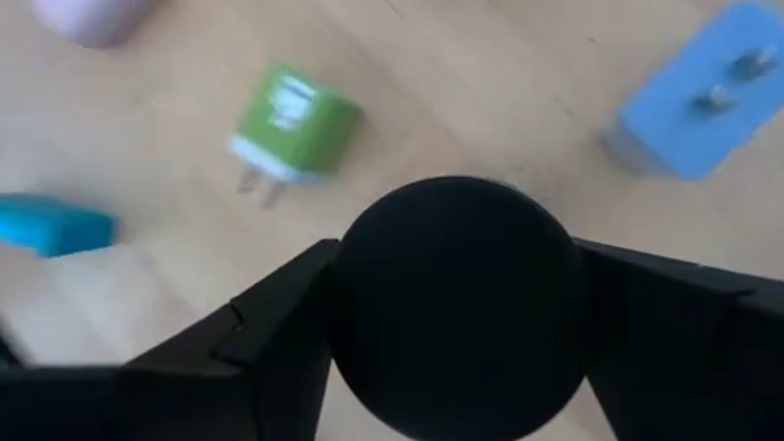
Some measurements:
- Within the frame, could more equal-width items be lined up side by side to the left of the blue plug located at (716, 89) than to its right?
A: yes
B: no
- A
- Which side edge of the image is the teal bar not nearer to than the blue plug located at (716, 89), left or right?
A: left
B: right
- B
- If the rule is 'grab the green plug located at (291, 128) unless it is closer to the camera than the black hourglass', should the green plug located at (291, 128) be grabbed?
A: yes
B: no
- A
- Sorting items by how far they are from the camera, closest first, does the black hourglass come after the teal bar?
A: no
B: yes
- A
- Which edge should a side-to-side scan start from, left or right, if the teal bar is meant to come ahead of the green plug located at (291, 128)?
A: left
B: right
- A
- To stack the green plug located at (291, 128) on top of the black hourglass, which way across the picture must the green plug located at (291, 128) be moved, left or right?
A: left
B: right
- B
